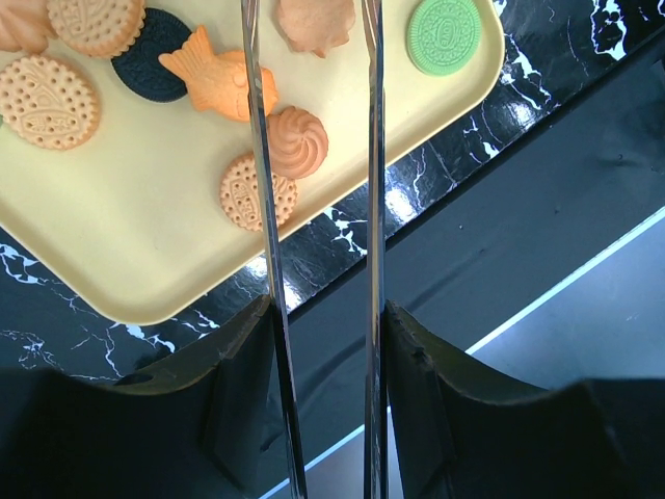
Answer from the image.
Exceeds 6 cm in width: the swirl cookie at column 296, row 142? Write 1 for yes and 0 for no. 0
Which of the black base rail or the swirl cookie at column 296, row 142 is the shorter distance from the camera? The swirl cookie.
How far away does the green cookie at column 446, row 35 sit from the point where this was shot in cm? Roughly 23.8 cm.
